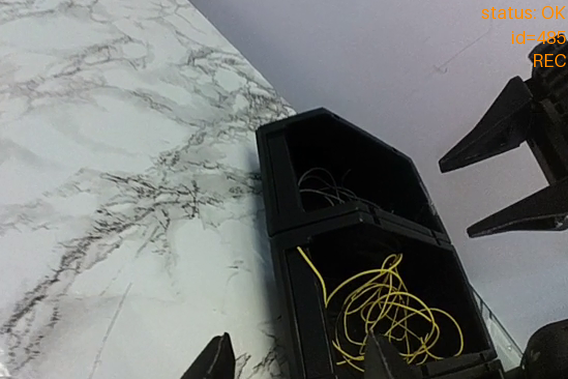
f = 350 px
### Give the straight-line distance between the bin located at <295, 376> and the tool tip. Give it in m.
0.110 m

